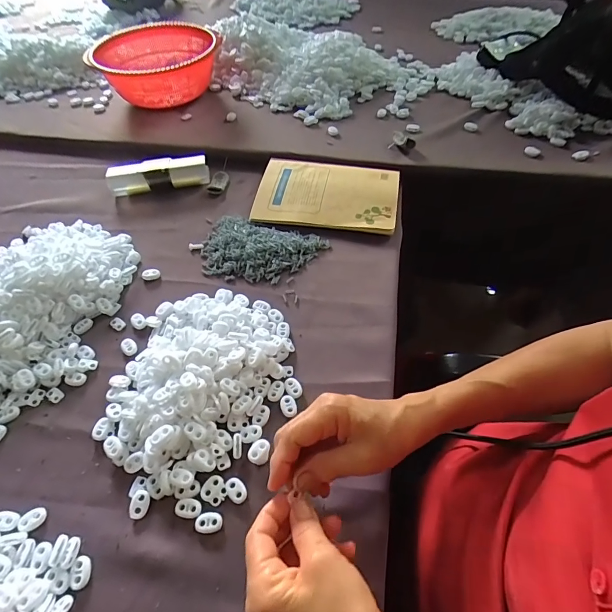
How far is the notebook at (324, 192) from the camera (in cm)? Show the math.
Edges: (257, 189), (398, 203)
True span ≈ 21.0 cm
Span in pixels = √((398 - 257)² + (203 - 189)²) = 142 px
Focal length ≈ 390 px
Distance from the camera = focal length × true span / span in pixels = 390 × 21.0 / 142 = 57.7 cm
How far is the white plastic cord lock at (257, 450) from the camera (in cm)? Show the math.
Edges: (259, 439), (259, 466)
True span ≈ 2.5 cm
Span in pixels = 466 - 439 = 27 px
Distance from the camera = focal length × true span / span in pixels = 390 × 2.5 / 27 = 36.1 cm
